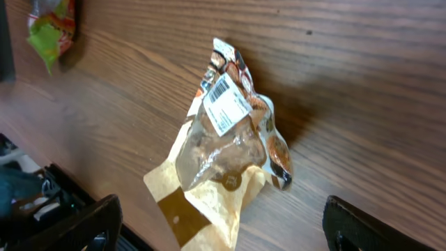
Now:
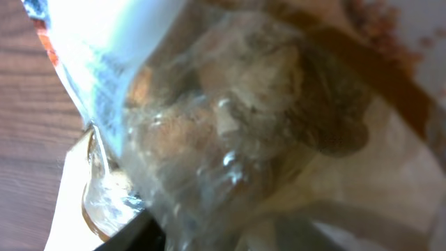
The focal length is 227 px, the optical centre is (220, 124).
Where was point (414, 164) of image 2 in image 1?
[330, 182]
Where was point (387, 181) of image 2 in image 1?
[320, 185]
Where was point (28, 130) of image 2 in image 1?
[176, 104]
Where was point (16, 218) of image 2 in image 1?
[141, 138]
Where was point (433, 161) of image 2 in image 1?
[337, 184]
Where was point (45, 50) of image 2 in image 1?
[205, 80]
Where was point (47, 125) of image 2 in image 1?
[187, 107]
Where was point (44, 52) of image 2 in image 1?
[204, 80]
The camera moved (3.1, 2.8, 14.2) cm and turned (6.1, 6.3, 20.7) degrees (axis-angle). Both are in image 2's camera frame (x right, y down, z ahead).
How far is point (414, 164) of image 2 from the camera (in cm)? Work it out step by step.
Match in image 1: (330, 182)
Lens distortion: small
Without the rotation = (330, 182) rotated by (-6.1, -6.3, -20.7) degrees = (320, 167)
Disparity in x = 320 - 414 = -94 px
Pixels from centre = 320 - 220 = 100 px
Depth = (focal length * move right - pixels from centre * move ahead) / disparity = (227 * 3.1 - 100 * 14.2) / (-94) = (703.7 - 1420) / (-94) = -716.3 / (-94) = 7.6 cm
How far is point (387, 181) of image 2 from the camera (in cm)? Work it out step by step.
Match in image 1: (320, 185)
Lens distortion: small
Without the rotation = (320, 185) rotated by (-6.1, -6.3, -20.7) degrees = (313, 173)
Disparity in x = 313 - 387 = -74 px
Pixels from centre = 313 - 220 = 93 px
Depth = (focal length * move right - pixels from centre * move ahead) / disparity = (227 * 3.1 - 93 * 14.2) / (-74) = (703.7 - 1320.6) / (-74) = -616.9 / (-74) = 8.3 cm
